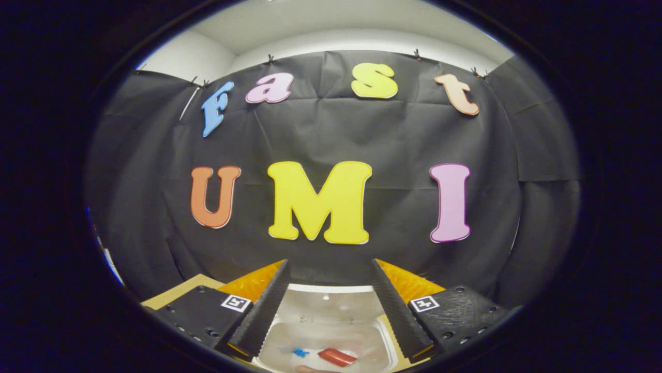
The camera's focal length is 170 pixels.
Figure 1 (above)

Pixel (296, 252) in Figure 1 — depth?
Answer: 529 millimeters
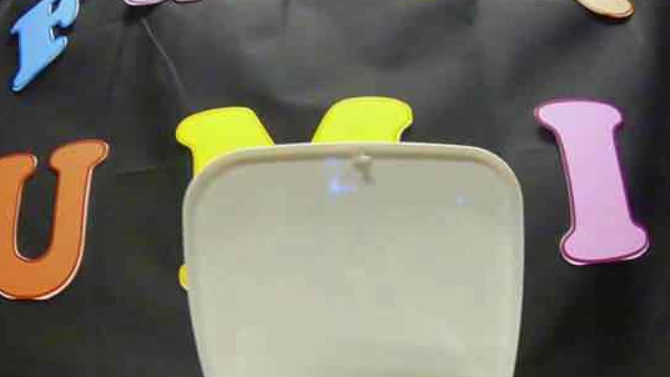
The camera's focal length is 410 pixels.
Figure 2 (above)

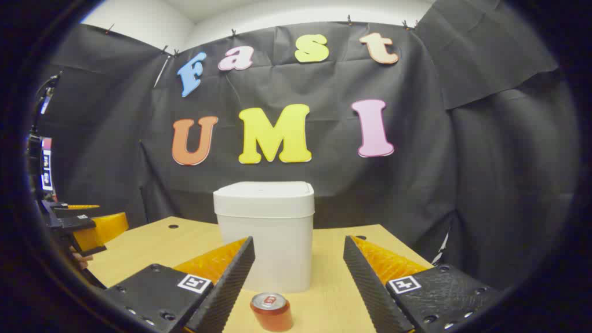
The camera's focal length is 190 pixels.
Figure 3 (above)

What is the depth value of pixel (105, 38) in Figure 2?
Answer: 634 millimeters
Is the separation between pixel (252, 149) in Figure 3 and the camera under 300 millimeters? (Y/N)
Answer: N
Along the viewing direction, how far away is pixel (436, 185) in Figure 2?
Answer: 217 millimeters
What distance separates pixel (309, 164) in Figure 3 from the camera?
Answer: 824 millimeters
